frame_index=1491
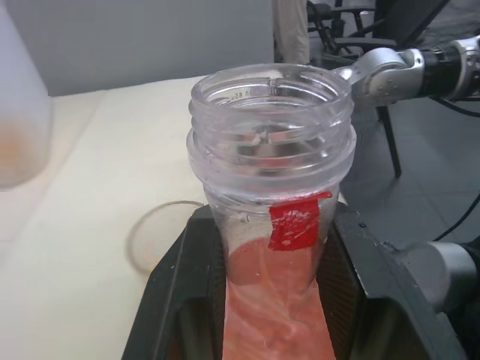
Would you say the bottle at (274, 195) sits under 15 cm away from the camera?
yes
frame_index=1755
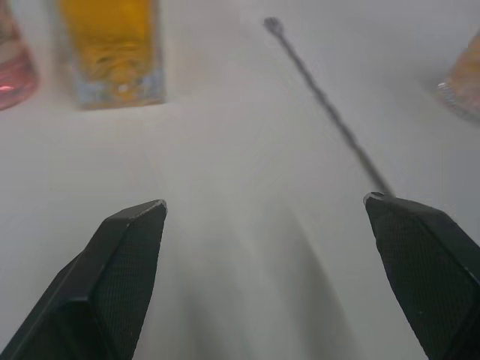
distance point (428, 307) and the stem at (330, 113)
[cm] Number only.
16.2
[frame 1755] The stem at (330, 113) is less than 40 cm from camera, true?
yes
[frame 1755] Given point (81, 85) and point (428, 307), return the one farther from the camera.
point (81, 85)
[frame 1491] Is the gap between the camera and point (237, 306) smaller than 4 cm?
no
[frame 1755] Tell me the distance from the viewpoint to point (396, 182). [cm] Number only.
17.4
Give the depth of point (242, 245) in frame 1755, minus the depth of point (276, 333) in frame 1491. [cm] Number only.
5.0
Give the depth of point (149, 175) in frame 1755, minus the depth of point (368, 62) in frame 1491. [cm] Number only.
-19.0
